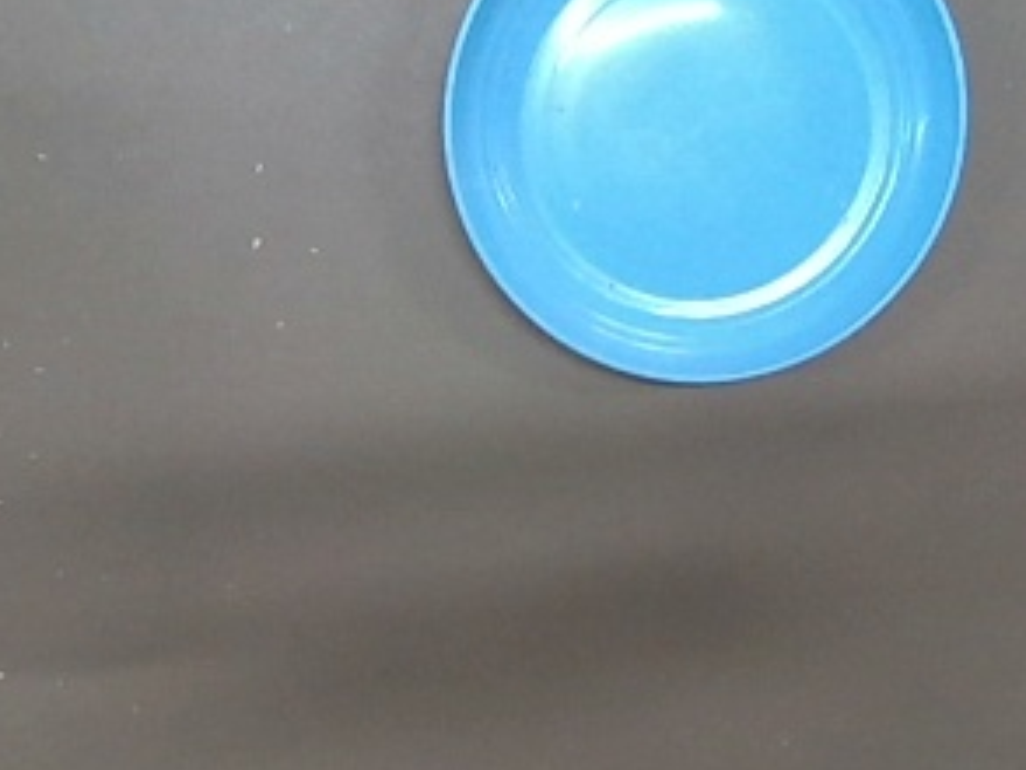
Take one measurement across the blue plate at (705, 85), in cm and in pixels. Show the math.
Real size ≈ 19.7 cm
Edges: (446, 117), (964, 117)
Size in the image = 964 - 446 = 518 px
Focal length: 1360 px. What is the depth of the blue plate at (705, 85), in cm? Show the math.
Depth = focal length · real size / size in the image = 1360 · 19.7 / 518 = 51.7 cm
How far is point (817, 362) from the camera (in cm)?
55.1
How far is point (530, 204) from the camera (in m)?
0.530
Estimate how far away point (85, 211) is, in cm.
53.8
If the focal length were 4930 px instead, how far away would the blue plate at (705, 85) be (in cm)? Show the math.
Depth = focal length · real size / size in the image = 4930 · 19.7 / 518 = 187.5 cm
